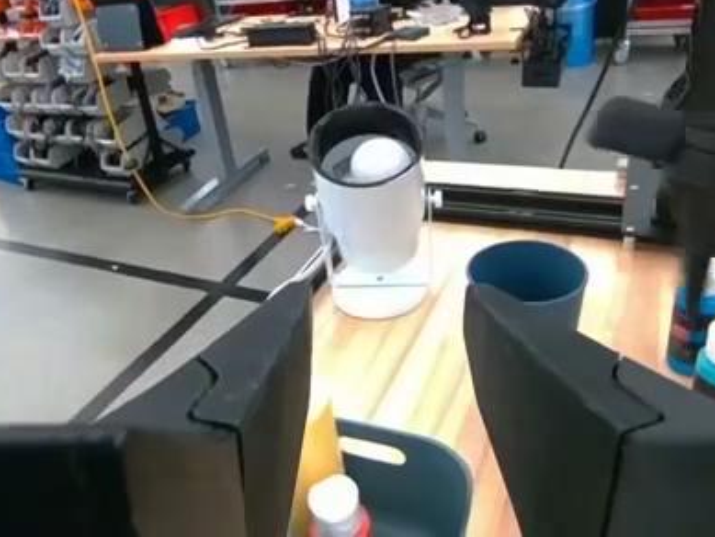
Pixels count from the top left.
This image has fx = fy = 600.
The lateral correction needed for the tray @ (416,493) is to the right.
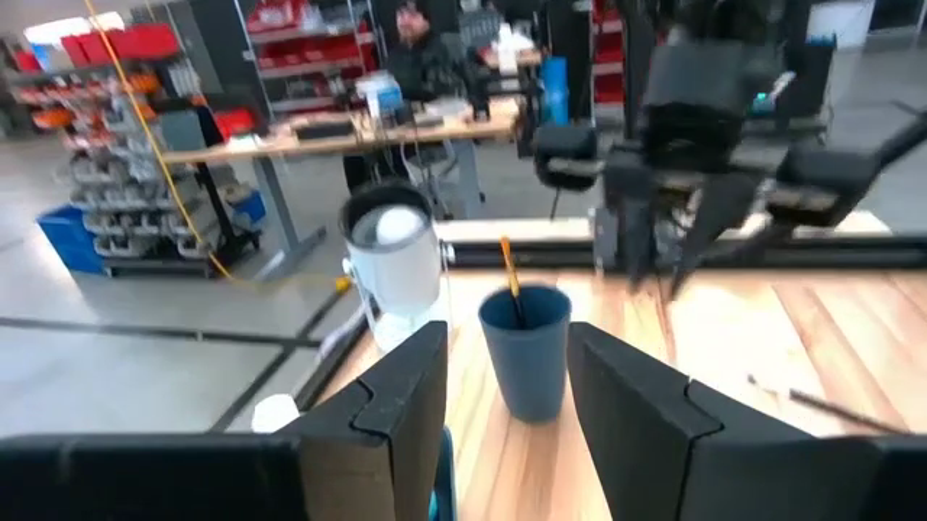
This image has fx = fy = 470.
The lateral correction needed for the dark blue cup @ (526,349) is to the right.
